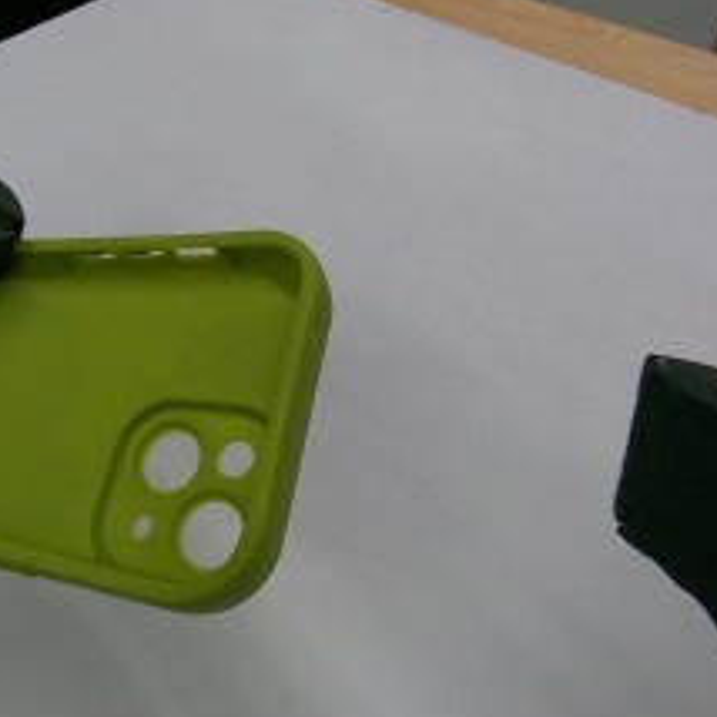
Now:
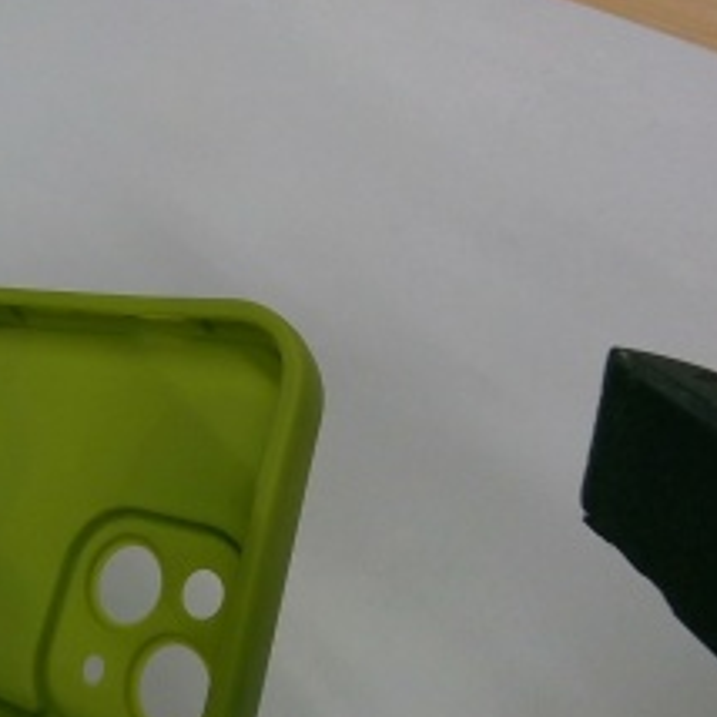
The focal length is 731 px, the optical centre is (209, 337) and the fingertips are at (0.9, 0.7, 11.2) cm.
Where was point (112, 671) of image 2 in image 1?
[159, 526]
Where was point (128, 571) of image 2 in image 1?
[171, 450]
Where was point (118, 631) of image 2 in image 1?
[164, 496]
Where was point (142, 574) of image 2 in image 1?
[183, 451]
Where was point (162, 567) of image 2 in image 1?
[200, 444]
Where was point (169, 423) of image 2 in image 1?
[204, 334]
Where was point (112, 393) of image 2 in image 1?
[153, 315]
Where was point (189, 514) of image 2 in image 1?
[224, 399]
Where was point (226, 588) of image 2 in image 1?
[255, 453]
